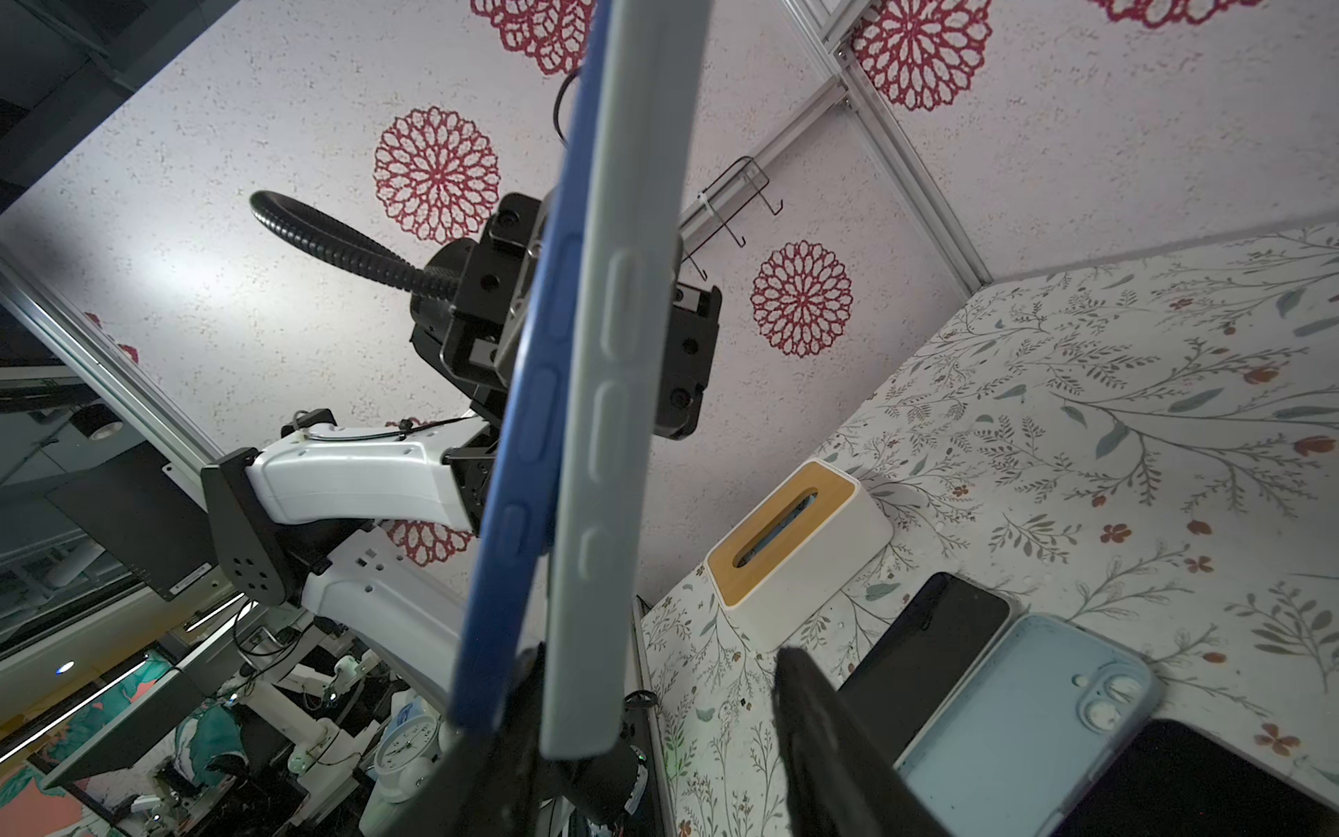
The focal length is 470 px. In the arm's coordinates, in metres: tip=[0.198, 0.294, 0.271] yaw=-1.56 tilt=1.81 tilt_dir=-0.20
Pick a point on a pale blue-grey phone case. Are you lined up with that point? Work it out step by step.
Pale blue-grey phone case: pixel (1011, 754)
Spot straight below the gripper: below the image
Offset right in the image ~ 0.049 m
Offset up in the image ~ 0.151 m
Image right, in the arm's axes = (cos(yaw), sin(yaw)) = (cos(-1.56), sin(-1.56)) = (0.011, -1.000)
Image up, in the arm's axes = (-sin(yaw), cos(yaw)) = (1.000, 0.011)
Move = offset right * image right + offset up * image up = 0.049 * (0.011, -1.000) + 0.151 * (1.000, 0.011) = (0.152, -0.047) m
Target = tip + move = (0.198, 0.294) + (0.152, -0.047) = (0.350, 0.247) m
Distance to move = sqrt(0.152**2 + (-0.047)**2) = 0.159 m
Lined up (within 0.02 m)? 0.159 >= 0.02, so no
